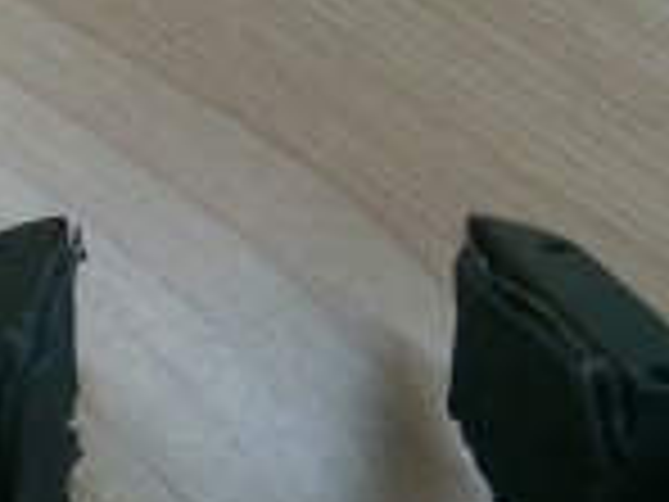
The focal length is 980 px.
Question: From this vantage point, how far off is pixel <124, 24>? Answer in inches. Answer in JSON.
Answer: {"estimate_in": 5.4}

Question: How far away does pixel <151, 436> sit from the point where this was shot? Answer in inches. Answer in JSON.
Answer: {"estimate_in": 4.6}

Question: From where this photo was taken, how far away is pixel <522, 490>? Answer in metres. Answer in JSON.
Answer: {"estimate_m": 0.089}

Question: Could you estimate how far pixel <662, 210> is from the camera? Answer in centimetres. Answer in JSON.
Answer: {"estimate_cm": 14.1}

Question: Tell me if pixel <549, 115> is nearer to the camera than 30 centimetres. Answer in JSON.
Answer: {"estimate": true}

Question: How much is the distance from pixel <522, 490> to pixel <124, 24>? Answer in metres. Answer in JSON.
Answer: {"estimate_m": 0.086}

